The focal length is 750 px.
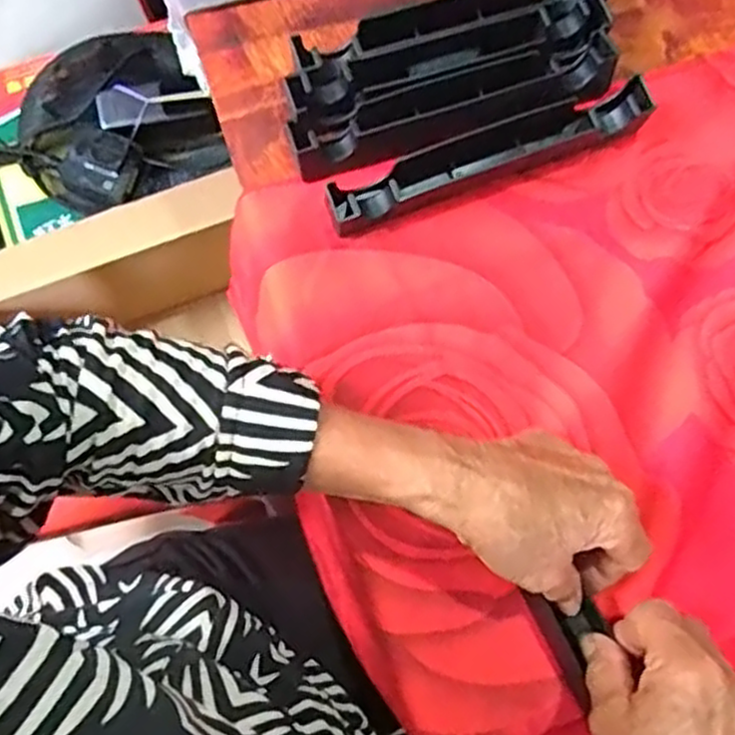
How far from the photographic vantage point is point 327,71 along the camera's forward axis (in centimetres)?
44.0

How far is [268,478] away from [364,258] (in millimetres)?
162

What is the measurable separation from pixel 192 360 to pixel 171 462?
0.045 meters

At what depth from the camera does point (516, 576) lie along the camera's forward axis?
0.328 metres

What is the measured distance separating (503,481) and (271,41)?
1.045ft

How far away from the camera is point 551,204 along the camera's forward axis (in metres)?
0.445

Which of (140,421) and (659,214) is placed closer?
(140,421)

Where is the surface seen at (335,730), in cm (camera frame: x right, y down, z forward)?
(-1.8, 20.6, 42.4)

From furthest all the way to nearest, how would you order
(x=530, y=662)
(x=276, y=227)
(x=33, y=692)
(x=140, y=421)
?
1. (x=276, y=227)
2. (x=530, y=662)
3. (x=140, y=421)
4. (x=33, y=692)

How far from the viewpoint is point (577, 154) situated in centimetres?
44.8

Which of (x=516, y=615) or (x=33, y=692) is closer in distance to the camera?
(x=33, y=692)

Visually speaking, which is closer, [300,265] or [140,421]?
[140,421]

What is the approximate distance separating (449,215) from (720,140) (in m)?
0.171

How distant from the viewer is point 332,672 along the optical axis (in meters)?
0.484

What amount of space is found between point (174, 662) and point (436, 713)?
0.135 metres

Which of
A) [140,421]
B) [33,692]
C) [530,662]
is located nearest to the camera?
[33,692]

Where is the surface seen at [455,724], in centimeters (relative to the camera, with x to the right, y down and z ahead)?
(4.4, 18.0, 37.7)

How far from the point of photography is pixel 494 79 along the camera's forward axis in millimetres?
443

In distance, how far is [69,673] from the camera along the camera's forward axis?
23.7 cm

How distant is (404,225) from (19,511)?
25.4 centimetres

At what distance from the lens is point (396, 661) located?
1.266 ft

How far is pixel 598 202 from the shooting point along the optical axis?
445mm

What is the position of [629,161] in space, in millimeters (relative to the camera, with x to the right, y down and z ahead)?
(158, -125, 450)
